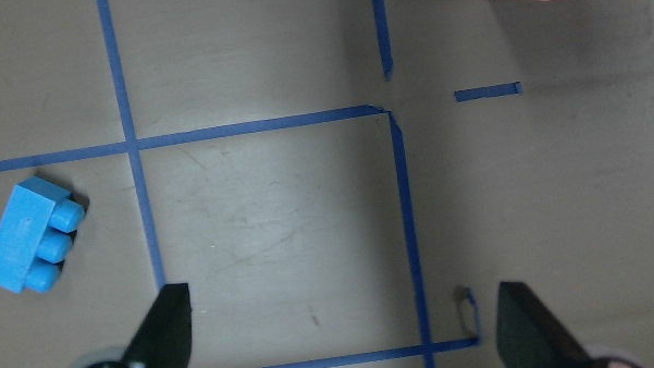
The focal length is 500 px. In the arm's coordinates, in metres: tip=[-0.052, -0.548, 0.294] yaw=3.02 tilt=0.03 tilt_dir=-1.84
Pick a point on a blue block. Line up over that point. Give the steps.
Blue block: pixel (31, 238)
Spot straight below the gripper: (323, 144)
Gap right in the picture ≈ -0.258 m
Gap up in the picture ≈ -0.073 m
Picture right, in the arm's axes = (cos(yaw), sin(yaw)) = (cos(3.02), sin(3.02)) = (-0.993, 0.121)
Picture up, in the arm's axes = (-sin(yaw), cos(yaw)) = (-0.121, -0.993)
Move = gap right · picture right + gap up · picture up = -0.258 · (-0.993, 0.121) + (-0.073) · (-0.121, -0.993) = (0.265, 0.041) m
New position = tip + move = (-0.052, -0.548) + (0.265, 0.041) = (0.213, -0.507) m
Distance to move = √(0.265² + 0.041²) = 0.268 m
Already lined up (within 0.02 m)? 0.268 ≥ 0.02, so no
